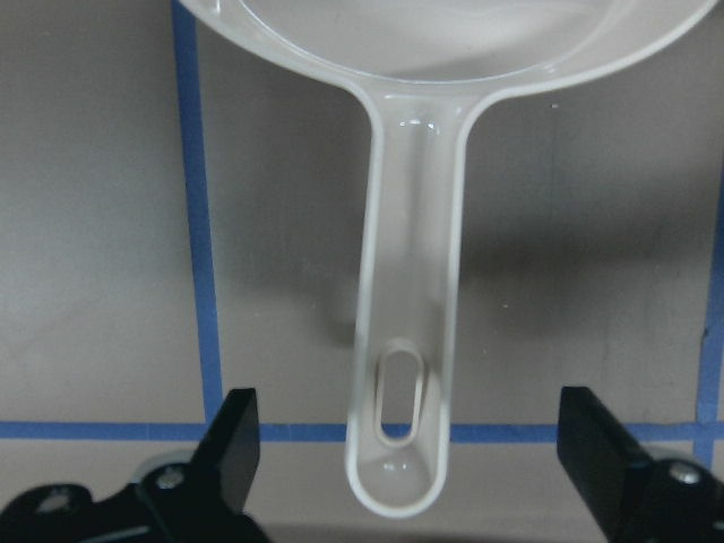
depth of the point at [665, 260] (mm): 240
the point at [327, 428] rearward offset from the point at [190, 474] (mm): 162
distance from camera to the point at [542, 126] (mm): 230
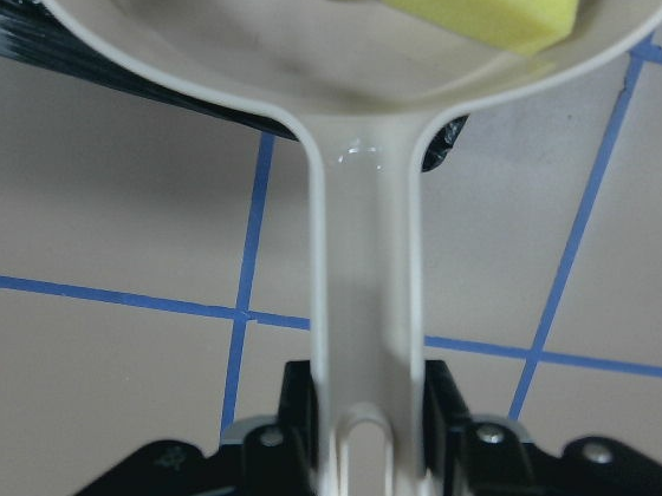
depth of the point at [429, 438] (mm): 141
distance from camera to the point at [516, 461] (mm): 100
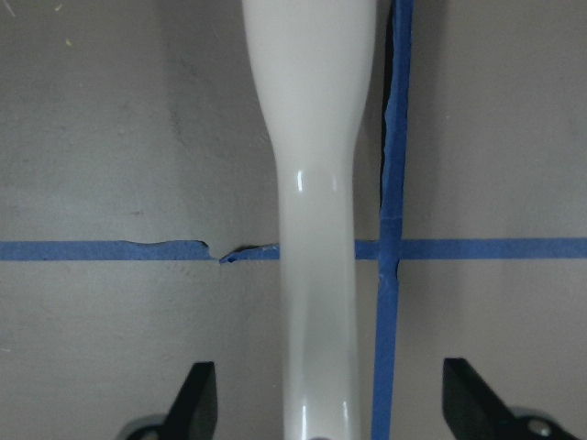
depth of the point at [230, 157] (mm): 185
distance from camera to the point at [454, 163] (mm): 181
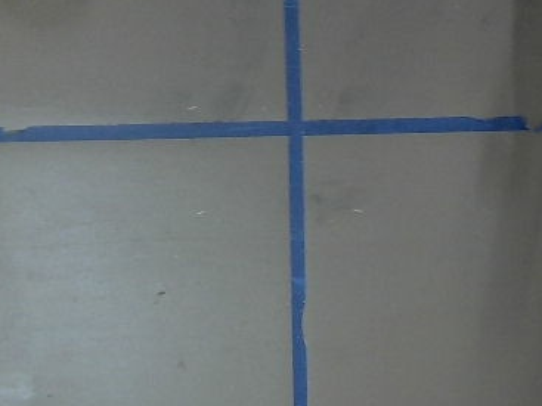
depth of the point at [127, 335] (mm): 482
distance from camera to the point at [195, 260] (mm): 472
